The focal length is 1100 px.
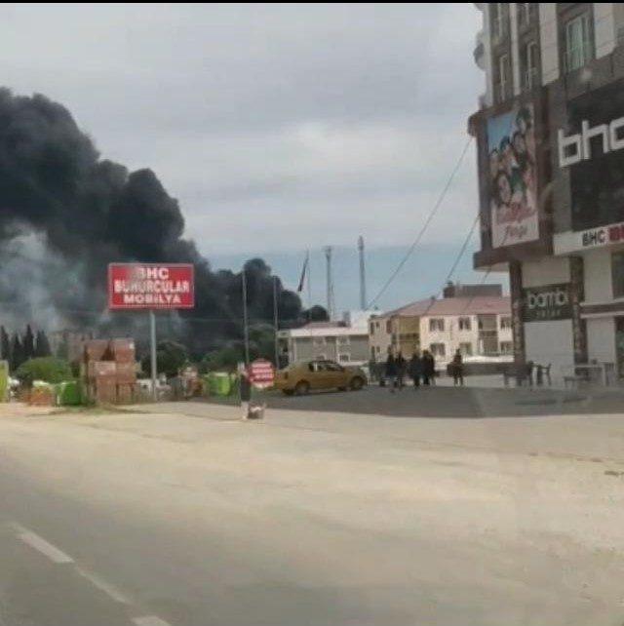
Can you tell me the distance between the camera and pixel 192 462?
18484mm

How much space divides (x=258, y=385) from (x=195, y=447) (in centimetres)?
2263

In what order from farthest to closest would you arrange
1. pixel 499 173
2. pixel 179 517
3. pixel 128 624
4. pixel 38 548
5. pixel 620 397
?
pixel 499 173 → pixel 620 397 → pixel 179 517 → pixel 38 548 → pixel 128 624

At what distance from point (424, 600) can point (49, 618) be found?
8.22 feet

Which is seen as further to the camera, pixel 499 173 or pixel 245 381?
pixel 499 173

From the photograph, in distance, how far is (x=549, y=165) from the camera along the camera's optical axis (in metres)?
39.4

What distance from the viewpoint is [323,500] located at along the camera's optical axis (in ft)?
42.8

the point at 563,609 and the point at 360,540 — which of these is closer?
the point at 563,609

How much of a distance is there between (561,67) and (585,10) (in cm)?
259

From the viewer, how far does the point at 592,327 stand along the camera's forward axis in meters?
39.4

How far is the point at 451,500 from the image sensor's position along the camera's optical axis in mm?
12562

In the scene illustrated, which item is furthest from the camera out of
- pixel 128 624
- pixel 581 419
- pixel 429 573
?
pixel 581 419

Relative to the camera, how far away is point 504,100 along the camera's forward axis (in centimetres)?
4247

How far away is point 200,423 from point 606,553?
804 inches

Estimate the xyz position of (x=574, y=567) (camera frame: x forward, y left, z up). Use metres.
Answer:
(8.60, -2.06, -1.99)

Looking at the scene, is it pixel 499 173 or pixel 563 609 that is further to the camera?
pixel 499 173

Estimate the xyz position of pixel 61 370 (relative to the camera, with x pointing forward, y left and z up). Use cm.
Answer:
(6788, 1544, -352)

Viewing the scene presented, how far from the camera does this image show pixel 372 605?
292 inches

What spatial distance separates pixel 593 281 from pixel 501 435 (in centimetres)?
2046

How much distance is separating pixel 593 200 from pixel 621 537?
1117 inches

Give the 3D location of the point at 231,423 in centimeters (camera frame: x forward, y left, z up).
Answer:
(2797, 205, -281)

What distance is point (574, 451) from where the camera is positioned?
17.1 m

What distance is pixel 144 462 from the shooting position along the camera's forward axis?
744 inches
